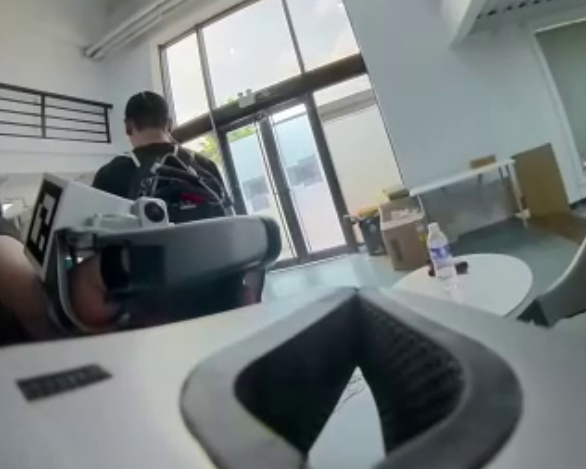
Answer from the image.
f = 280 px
Distance from camera: which is greater, point (x=171, y=67) or point (x=399, y=141)?

Point (x=171, y=67).

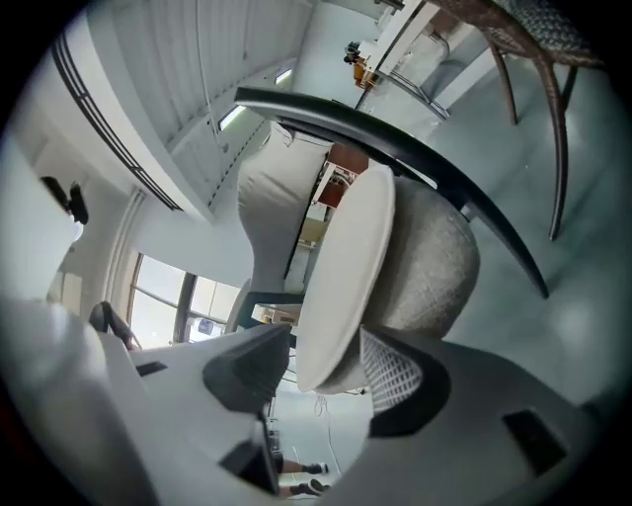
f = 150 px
Distance from camera: which is greater, point (x=430, y=164) or point (x=272, y=294)?

Point (x=272, y=294).

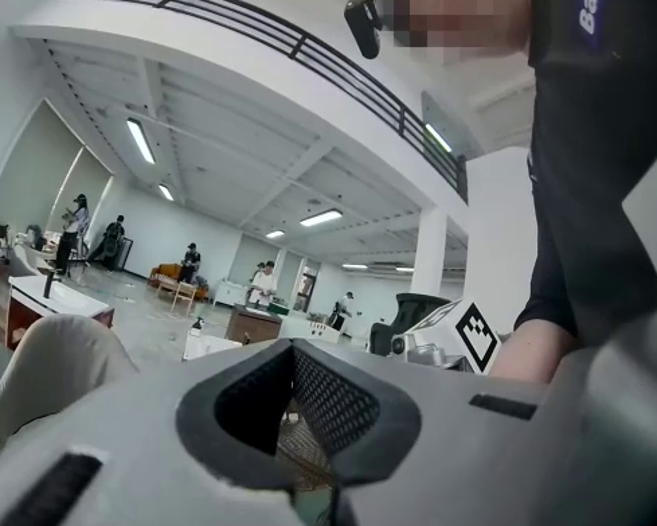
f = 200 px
Distance from camera: which is greater, point (x=237, y=291) or point (x=327, y=257)?

Point (x=327, y=257).

